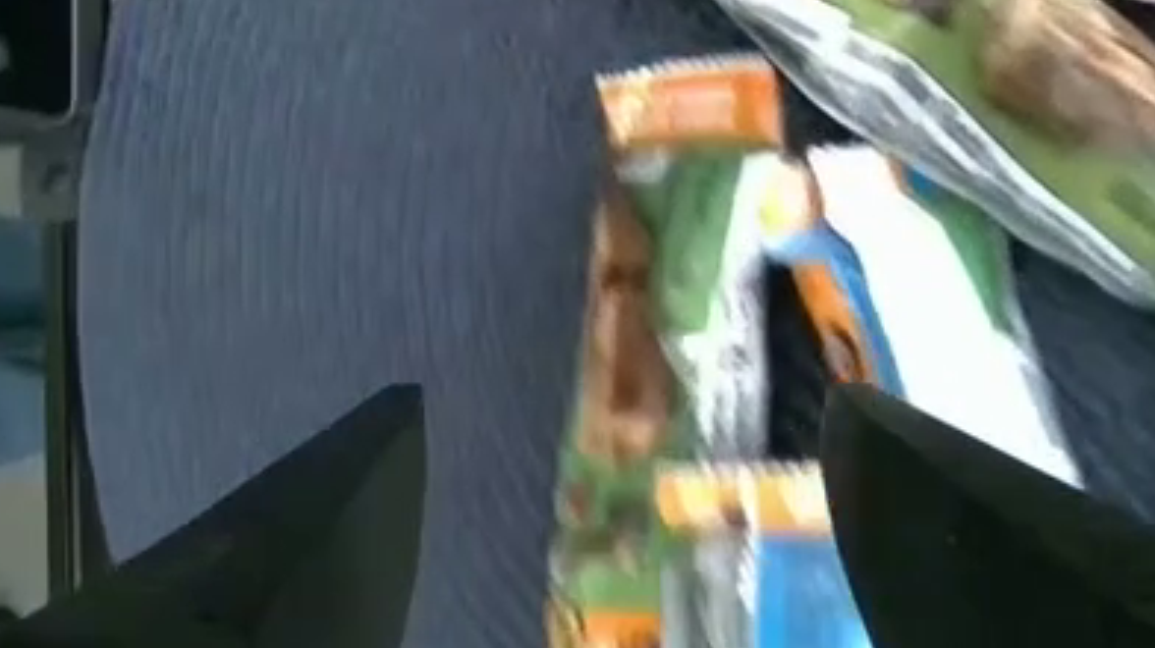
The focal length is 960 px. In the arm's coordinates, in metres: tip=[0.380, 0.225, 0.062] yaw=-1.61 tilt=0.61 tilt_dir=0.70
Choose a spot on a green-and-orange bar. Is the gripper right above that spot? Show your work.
Green-and-orange bar: pixel (682, 340)
Where the gripper would land: (704, 399)
Error right in the picture: about -0.003 m
Error up in the picture: about 0.009 m
Picture right, in the arm's axes = (cos(yaw), sin(yaw)) = (cos(-1.61), sin(-1.61)) = (-0.039, -0.999)
Picture up, in the arm's axes = (-sin(yaw), cos(yaw)) = (0.999, -0.039)
Move = error right * picture right + error up * picture up = -0.003 * (-0.039, -0.999) + 0.009 * (0.999, -0.039) = (0.009, 0.003) m
New position = tip + move = (0.380, 0.225) + (0.009, 0.003) = (0.389, 0.228) m
Length of the move = sqrt(0.009^2 + 0.003^2) = 0.009 m
Lined up (within 0.02 m)? 0.009 < 0.02, so yes
